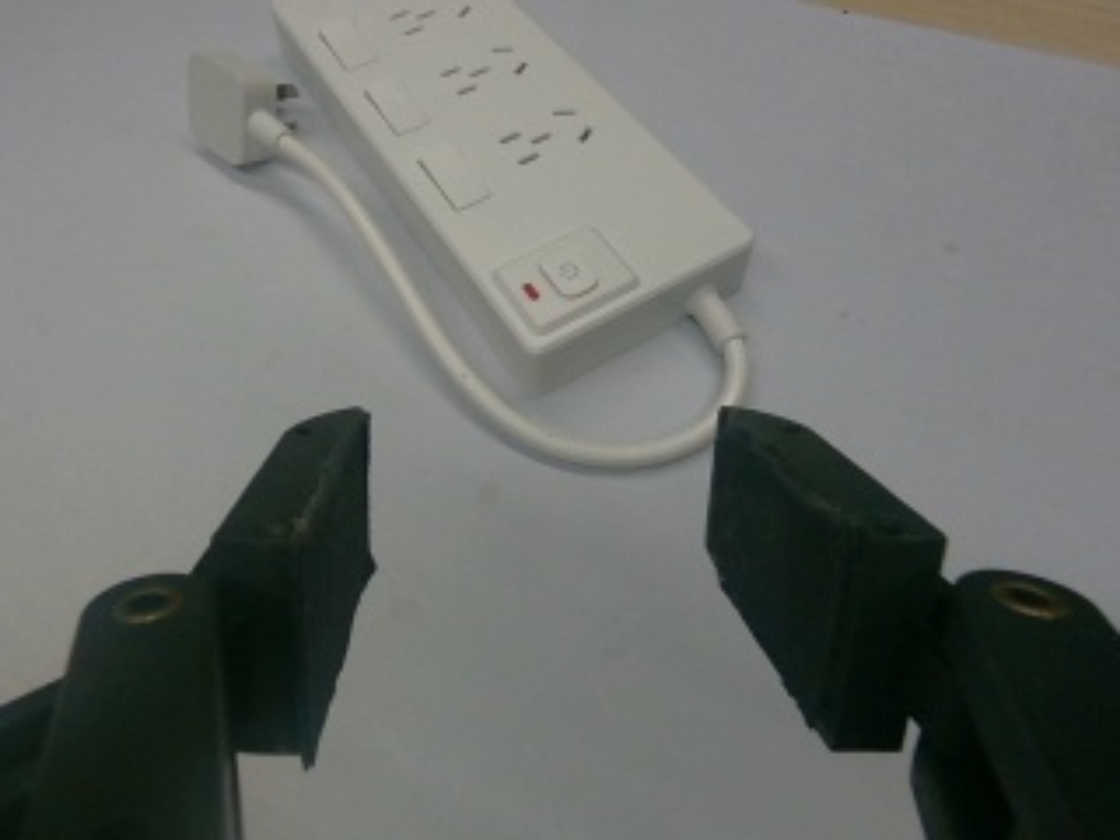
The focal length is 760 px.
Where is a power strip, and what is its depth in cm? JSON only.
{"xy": [554, 211], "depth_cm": 25.2}
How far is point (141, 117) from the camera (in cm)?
32.8
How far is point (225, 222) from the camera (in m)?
0.294
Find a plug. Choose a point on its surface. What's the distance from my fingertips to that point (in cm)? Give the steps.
Where the fingertips would meet: pixel (535, 463), depth ≈ 11.2 cm
Plug: pixel (236, 92), depth ≈ 28.2 cm
Forward = object depth - fingertip depth = 28.2 - 11.2 = 17.0 cm
Right of the fingertips ≈ -9.8 cm
Down from the fingertips ≈ -12.8 cm
Total distance = √(forward² + right² + down²) = √(17.0² + (-9.8)² + (-12.8)²) = 23.4 cm
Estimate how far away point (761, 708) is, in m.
0.197
